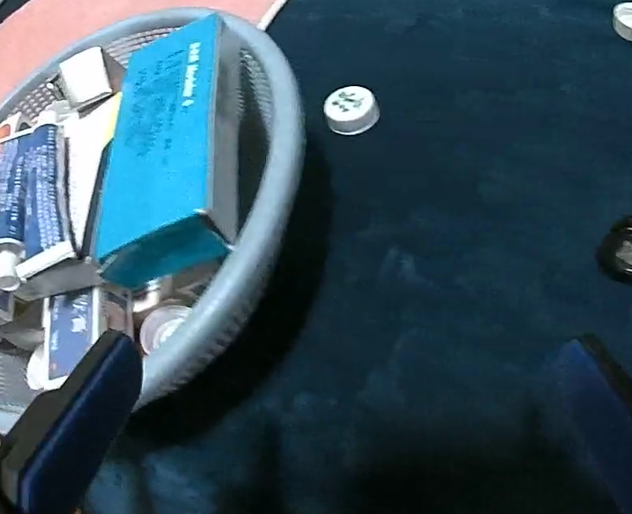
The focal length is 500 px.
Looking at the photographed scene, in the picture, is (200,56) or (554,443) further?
(200,56)

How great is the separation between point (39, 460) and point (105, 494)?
0.208 metres

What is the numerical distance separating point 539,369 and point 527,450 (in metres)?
0.035

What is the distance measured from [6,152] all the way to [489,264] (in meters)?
0.253

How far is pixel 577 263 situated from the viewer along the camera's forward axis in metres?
0.204

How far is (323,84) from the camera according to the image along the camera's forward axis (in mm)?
313

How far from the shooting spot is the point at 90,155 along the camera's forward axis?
219mm

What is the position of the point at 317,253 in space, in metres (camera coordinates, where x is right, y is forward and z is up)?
(0.001, 0.252, 0.002)

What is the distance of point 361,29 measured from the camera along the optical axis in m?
0.331

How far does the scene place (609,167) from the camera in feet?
0.720

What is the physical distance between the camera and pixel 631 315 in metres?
0.184

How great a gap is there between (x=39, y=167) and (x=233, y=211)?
10.4cm

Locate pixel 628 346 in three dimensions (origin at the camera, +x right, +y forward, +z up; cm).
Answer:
(13.0, 17.9, -4.1)

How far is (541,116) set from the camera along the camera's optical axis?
0.247m

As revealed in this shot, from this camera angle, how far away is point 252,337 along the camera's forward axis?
9.50 inches

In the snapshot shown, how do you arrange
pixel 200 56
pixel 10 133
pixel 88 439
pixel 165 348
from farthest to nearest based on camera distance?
1. pixel 10 133
2. pixel 200 56
3. pixel 165 348
4. pixel 88 439

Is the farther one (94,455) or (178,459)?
(178,459)

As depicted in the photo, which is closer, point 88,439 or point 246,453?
point 88,439

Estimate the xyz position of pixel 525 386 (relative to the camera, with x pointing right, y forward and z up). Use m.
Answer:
(0.085, 0.189, -0.055)

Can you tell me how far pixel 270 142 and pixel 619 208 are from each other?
0.547ft

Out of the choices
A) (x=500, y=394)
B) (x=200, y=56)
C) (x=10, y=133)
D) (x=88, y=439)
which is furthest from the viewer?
(x=10, y=133)

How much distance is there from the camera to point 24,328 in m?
0.244

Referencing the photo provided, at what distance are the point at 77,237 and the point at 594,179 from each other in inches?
9.53
